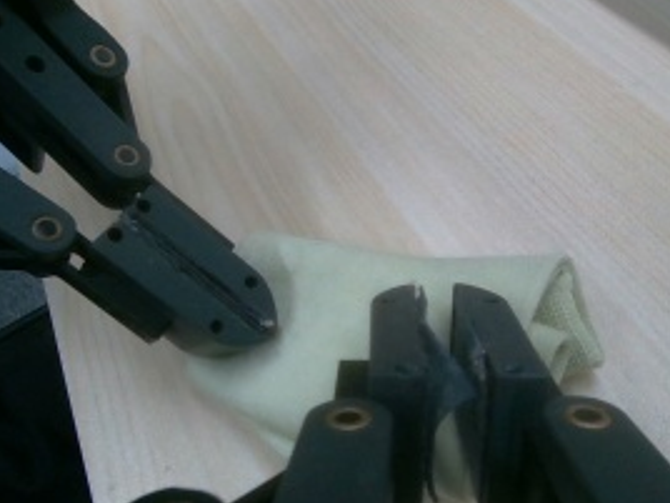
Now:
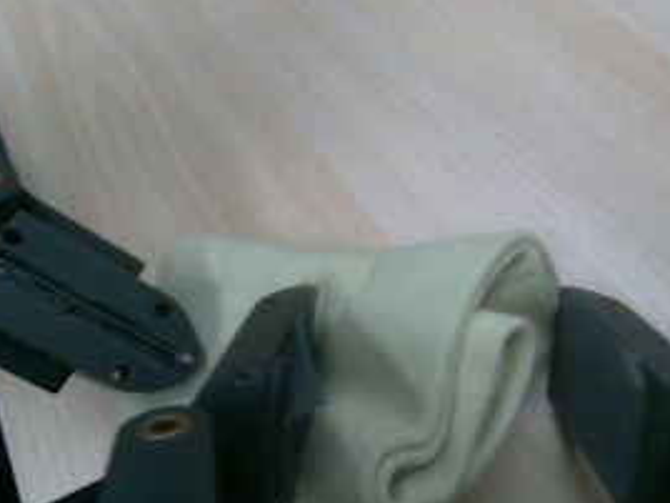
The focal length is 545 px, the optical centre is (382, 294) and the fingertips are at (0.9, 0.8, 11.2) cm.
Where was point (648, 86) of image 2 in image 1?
[657, 151]
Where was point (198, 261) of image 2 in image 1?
[273, 251]
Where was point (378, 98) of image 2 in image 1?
[427, 138]
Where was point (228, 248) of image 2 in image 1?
[300, 243]
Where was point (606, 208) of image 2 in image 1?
[616, 246]
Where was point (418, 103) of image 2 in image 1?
[462, 145]
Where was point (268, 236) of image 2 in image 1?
[324, 242]
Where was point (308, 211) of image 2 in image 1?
[360, 225]
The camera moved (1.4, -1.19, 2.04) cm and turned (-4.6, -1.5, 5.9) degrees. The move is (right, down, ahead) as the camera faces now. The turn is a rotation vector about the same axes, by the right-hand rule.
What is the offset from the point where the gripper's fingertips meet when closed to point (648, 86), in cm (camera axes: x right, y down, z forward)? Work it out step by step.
In image 1: (657, 151)
Lens distortion: small, but there's too little parallax to triangulate reliably
Estimated depth ≈ 12.9 cm
Right of the camera = (x − centre x) × depth ÷ focal length = (648 − 382) × 12.9 ÷ 545 = 6.3 cm
Down from the camera = (y − centre y) × depth ÷ focal length = (86 − 294) × 12.9 ÷ 545 = -4.9 cm
Offset = (right, down, depth) − fingertips = (6.3, -4.9, 12.9) − (0.9, 0.8, 11.2) = (5.4, -5.7, 1.7) cm
Between the fingers? no
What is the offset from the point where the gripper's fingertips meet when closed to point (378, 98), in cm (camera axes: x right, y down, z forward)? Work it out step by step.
In image 1: (427, 138)
Lens distortion: small
With the camera's turn undone = (427, 138) rotated by (4.6, 1.5, -5.9) degrees = (424, 84)
Shift in x = 424 − 378 = 46 px
Pixels from centre = 424 − 382 = 42 px
Depth = (focal length × move right − pixels from centre × move ahead) ÷ shift = (545 × 1.4 − 42 × 2.04) ÷ 46 = (763 − 85.68) ÷ 46 = 677.32 ÷ 46 = 14.7 cm
Right of the camera = (x − centre x) × depth ÷ focal length = (378 − 382) × 14.7 ÷ 545 = -0.1 cm
Down from the camera = (y − centre y) × depth ÷ focal length = (98 − 294) × 14.7 ÷ 545 = -5.3 cm
Offset = (right, down, depth) − fingertips = (-0.1, -5.3, 14.7) − (0.9, 0.8, 11.2) = (-1.0, -6.1, 3.5) cm
Between the fingers? no
